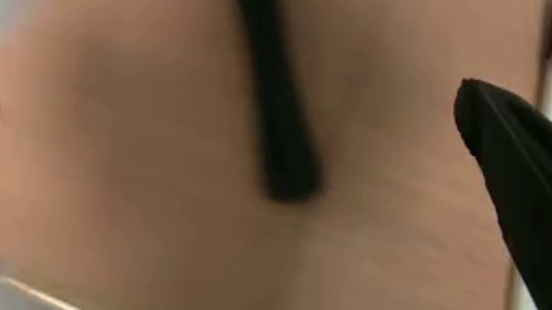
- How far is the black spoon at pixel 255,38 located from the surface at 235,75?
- 1.6 cm.
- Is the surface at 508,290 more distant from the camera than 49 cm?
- No.
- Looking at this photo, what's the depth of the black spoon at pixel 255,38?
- 23.1 cm.
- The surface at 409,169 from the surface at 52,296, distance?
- 13.6 cm.
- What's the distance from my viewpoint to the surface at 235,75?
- 23.3 cm.
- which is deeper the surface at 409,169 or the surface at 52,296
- The surface at 409,169.
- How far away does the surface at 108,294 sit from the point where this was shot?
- 20.1 cm.
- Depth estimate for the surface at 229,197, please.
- 21.9 cm.
